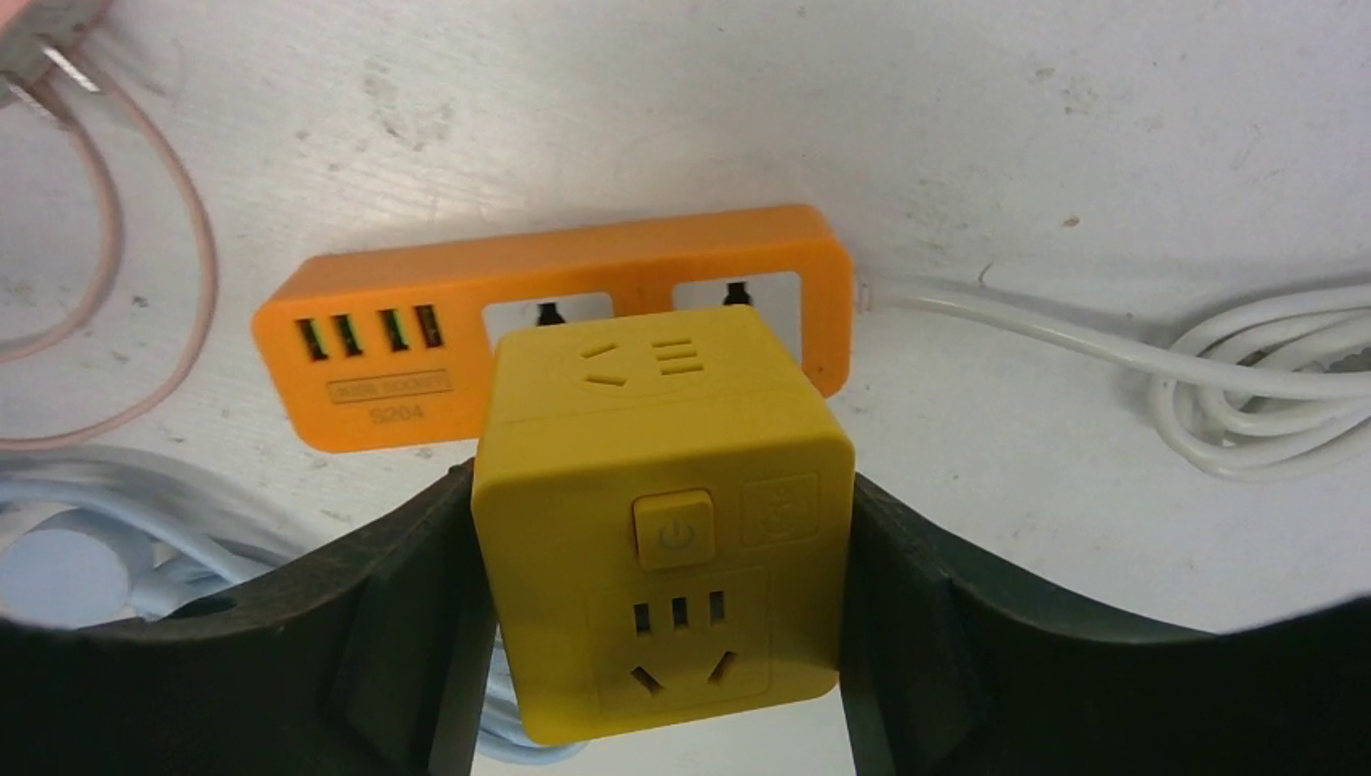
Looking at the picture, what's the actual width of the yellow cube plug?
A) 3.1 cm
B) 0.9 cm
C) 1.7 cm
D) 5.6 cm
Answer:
D)
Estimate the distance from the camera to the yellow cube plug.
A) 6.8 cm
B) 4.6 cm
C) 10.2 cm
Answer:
C)
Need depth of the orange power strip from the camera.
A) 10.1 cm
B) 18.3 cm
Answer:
B)
